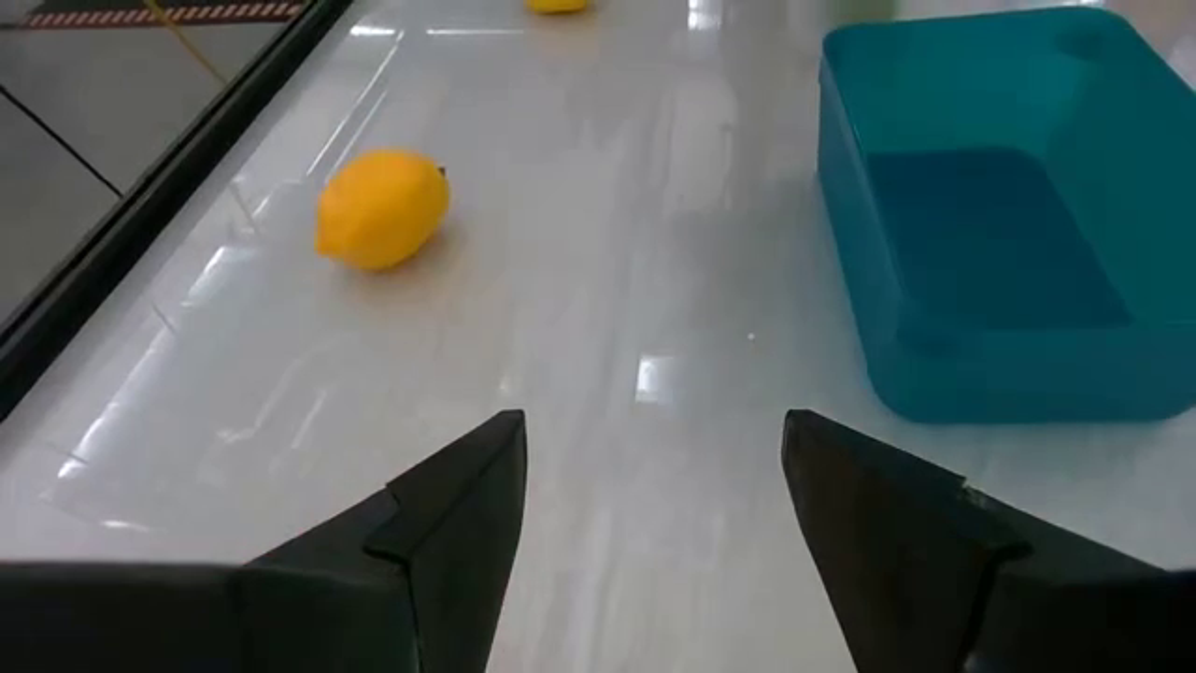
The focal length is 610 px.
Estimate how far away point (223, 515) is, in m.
0.240
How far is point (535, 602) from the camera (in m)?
0.208
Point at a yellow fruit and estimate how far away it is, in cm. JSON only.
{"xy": [382, 206], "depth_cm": 28.3}
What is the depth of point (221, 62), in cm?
246.9
